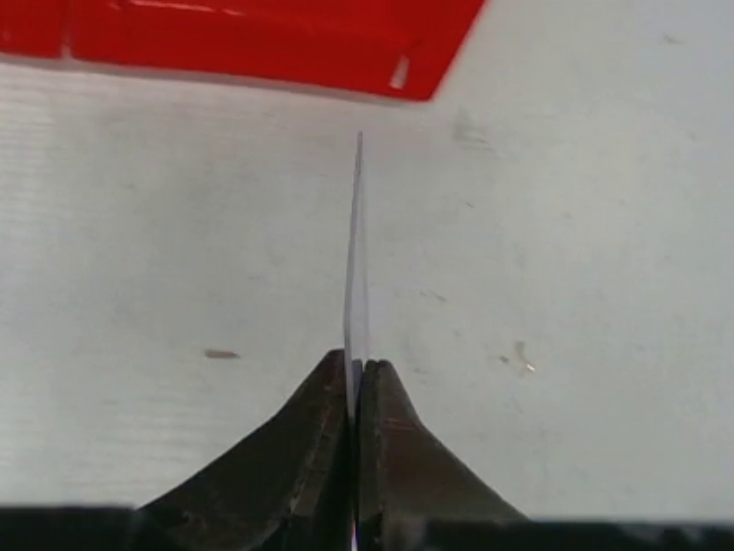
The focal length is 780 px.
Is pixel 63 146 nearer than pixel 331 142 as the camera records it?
Yes

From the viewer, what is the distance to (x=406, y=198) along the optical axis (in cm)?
30.8

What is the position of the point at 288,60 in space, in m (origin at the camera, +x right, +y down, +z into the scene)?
(-0.025, -0.069, 0.250)

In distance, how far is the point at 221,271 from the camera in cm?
29.1

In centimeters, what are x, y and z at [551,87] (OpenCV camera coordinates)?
(7.6, -7.7, 31.8)

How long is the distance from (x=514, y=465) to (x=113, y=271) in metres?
0.188

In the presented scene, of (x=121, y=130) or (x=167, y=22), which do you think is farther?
(x=121, y=130)

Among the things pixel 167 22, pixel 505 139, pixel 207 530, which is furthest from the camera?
pixel 505 139

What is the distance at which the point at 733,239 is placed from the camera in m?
0.356

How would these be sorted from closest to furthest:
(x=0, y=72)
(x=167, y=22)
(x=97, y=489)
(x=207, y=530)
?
(x=207, y=530)
(x=167, y=22)
(x=0, y=72)
(x=97, y=489)

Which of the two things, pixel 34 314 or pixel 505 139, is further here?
pixel 505 139

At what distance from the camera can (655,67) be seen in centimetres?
33.0

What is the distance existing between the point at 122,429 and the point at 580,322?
0.195 metres

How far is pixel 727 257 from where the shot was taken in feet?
1.172

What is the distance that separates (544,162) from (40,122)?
0.193 meters

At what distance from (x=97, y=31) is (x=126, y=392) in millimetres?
130

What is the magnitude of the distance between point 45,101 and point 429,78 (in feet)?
0.427

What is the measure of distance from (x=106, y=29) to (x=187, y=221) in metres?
0.079

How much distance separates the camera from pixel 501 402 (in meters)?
0.334

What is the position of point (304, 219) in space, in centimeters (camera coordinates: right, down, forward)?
(-2.4, -2.1, 29.7)

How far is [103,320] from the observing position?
28.2 centimetres

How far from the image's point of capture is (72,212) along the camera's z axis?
10.75 inches

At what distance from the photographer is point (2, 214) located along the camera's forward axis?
0.267m
